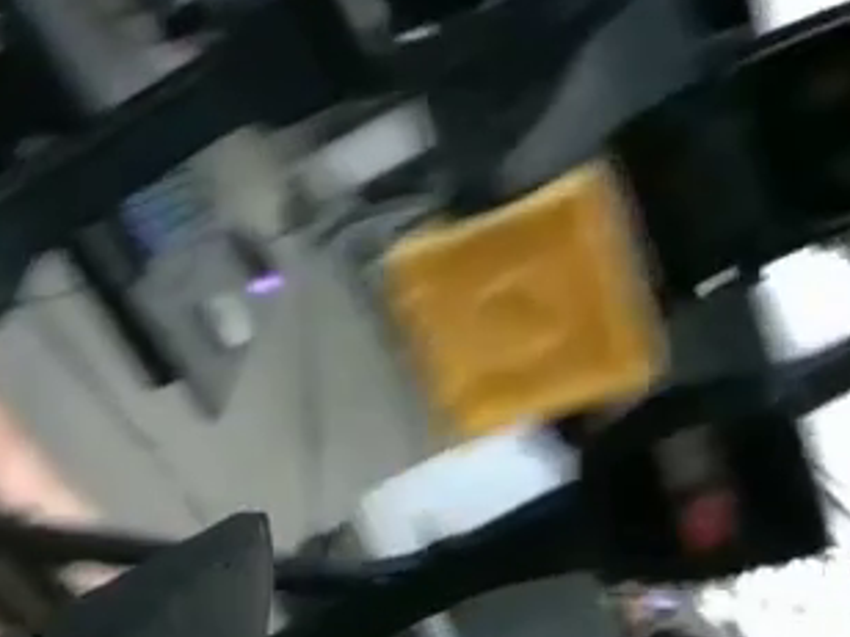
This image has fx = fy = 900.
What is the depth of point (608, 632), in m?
2.107
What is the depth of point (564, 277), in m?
0.125
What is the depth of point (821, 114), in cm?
19.8
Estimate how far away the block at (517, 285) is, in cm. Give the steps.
Actual span ≈ 3.1 cm
Opposite edges: (488, 210), (567, 413)
Span in the image = √((567 - 488)² + (413 - 210)²) = 218 px
Depth = focal length × actual span / span in the image = 900 × 3.1 / 218 = 12.8 cm
